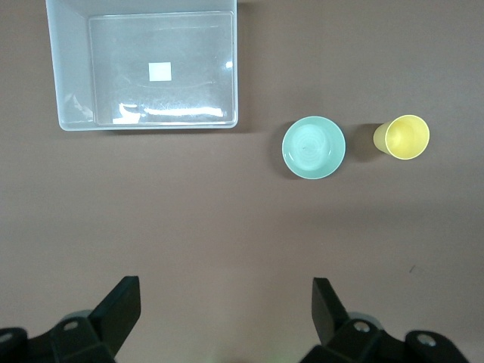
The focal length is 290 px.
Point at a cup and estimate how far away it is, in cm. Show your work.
Pixel: (402, 138)
Endpoints: (394, 120), (411, 158)
Size in pixels = sqrt((411 - 394)**2 + (158 - 120)**2) = 42 px
Actual size ~ 7.8 cm
Distance = focal length * actual size / size in pixels = 290 * 7.8 / 42 = 53.9 cm
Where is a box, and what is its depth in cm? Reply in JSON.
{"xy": [138, 63], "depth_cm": 58.9}
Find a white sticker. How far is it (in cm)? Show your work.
Pixel: (160, 71)
Endpoints: (149, 71), (171, 71)
Size in pixels = 171 - 149 = 22 px
Actual size ~ 4.5 cm
Distance = focal length * actual size / size in pixels = 290 * 4.5 / 22 = 59.3 cm
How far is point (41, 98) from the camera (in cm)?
60.9
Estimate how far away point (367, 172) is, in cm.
60.3
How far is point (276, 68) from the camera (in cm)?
57.8
